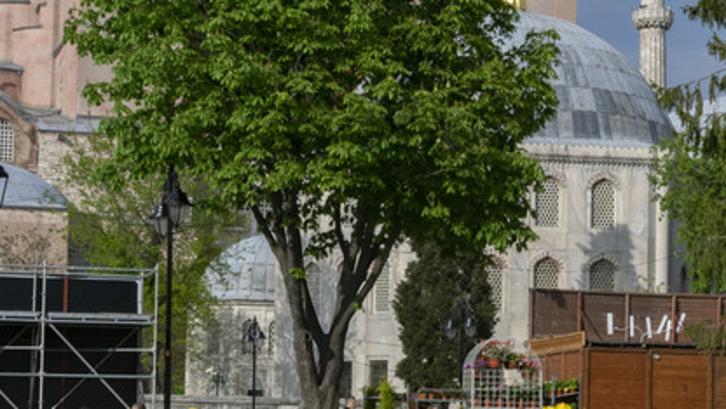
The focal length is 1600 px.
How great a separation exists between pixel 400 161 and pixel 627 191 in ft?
135

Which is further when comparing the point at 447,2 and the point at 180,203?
the point at 447,2

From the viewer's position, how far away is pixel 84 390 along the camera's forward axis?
37201mm

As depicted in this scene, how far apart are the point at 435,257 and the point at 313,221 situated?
27.2m

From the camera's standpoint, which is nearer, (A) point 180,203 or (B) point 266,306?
(A) point 180,203

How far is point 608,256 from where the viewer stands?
213 ft

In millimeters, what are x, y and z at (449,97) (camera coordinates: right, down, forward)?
(1420, -1767, 26423)

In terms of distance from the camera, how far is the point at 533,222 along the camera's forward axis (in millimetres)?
66817

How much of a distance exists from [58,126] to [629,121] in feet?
81.5

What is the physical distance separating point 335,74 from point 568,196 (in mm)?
40152

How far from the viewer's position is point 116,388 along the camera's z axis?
3748cm

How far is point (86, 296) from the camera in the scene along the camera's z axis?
36875mm

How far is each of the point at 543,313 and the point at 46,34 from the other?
37896 millimetres

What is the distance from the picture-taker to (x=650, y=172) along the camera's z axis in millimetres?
64680

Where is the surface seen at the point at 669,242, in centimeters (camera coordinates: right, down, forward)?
(1273, 155, 6593)

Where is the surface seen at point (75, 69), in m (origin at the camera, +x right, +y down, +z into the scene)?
(-12.52, -5.92, 72.36)

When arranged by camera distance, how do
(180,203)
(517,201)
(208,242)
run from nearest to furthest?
(180,203), (517,201), (208,242)

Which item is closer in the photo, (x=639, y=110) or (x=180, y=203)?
(x=180, y=203)

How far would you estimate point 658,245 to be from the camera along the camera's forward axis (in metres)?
65.4

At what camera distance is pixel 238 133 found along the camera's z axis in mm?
26116

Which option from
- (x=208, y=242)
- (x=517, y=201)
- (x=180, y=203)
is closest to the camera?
(x=180, y=203)

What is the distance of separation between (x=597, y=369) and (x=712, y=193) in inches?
413

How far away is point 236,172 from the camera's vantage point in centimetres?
2505
